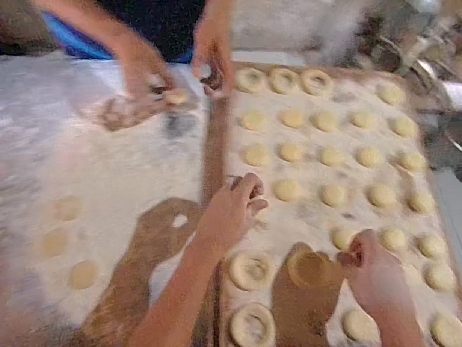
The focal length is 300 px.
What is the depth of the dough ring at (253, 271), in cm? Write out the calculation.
Edge pixels: (228, 269), (273, 269)
Actual span: about 7.5 cm
Span in the image = 273 - 228 = 45 px
Depth = focal length * actual span / span in the image = 300 * 7.5 / 45 = 50.0 cm
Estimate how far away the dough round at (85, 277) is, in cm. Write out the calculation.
Edge pixels: (69, 274), (98, 274)
Actual span: about 5.0 cm
Span in the image = 98 - 69 = 29 px
Depth = focal length * actual span / span in the image = 300 * 5.0 / 29 = 51.7 cm
